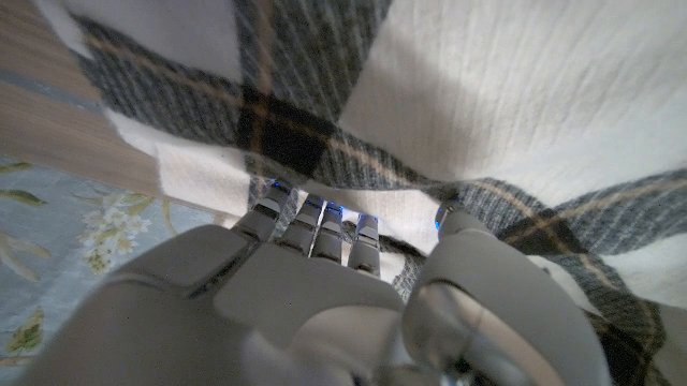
is the spot at <455, 157> further away than 0.04 metres from cam
Reply YES or NO. -> YES
is the spot at <351, 294> further away than 0.14 metres from cam
Reply YES or NO. -> NO
is the spot at <311, 295> further away than 0.1 metres from cam
Reply YES or NO. -> NO
is the spot at <295, 161> further away than 0.25 metres from cam
Reply YES or NO. -> NO
is the spot at <297, 225> further away than 0.2 metres from cam
Reply YES or NO. -> NO
